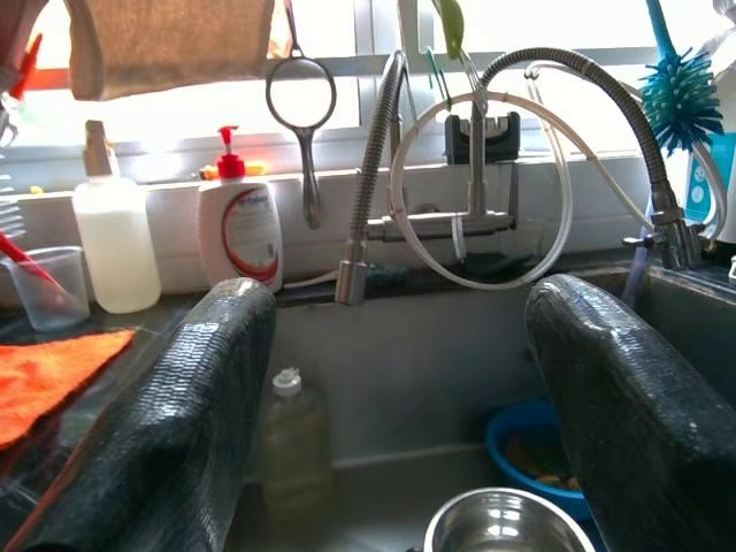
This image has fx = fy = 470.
In camera coordinates, the spot at pixel <125, 153> has a depth of 57.2 cm.
The camera sees the spot at pixel <129, 309> at a depth of 49.7 cm.
The estimated depth of the spot at pixel <22, 223> from the camera is 48.4 cm.
From the viewpoint of this photo, the spot at pixel <482, 227> is 53.1 cm away.
The distance of the spot at pixel <125, 153> from the spot at pixel <627, 273> is about 64.2 cm.
Seen from the camera, the spot at pixel <355, 446> lies at a depth of 56.3 cm.
The spot at pixel <627, 273> has a depth from the camera of 56.0 cm.
